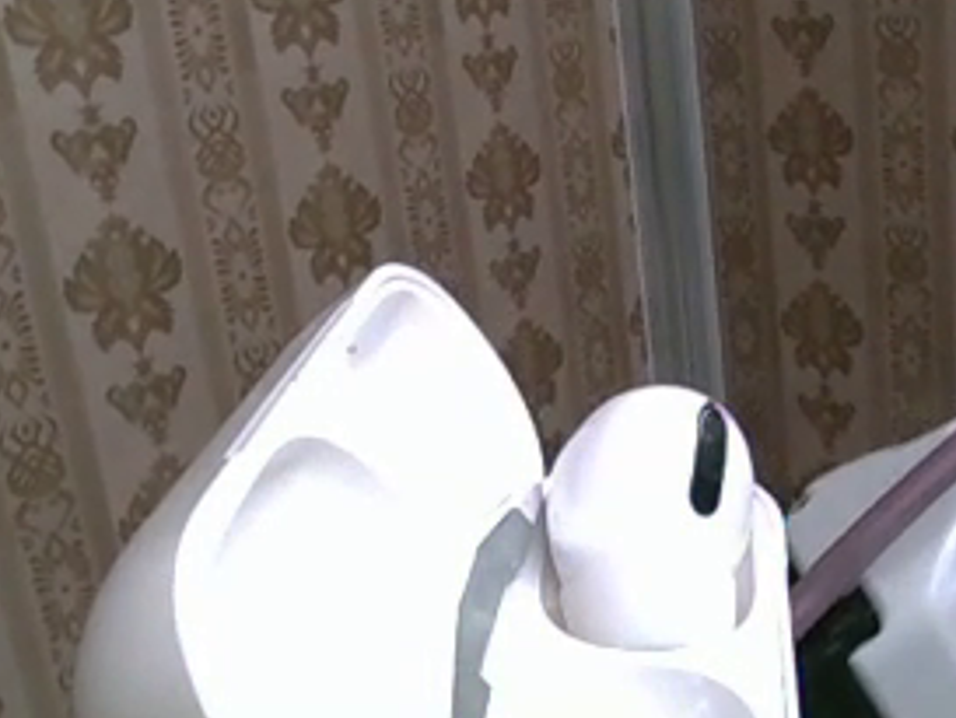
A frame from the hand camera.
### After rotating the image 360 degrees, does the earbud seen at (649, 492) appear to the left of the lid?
no

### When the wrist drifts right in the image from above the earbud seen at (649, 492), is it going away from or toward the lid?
away from

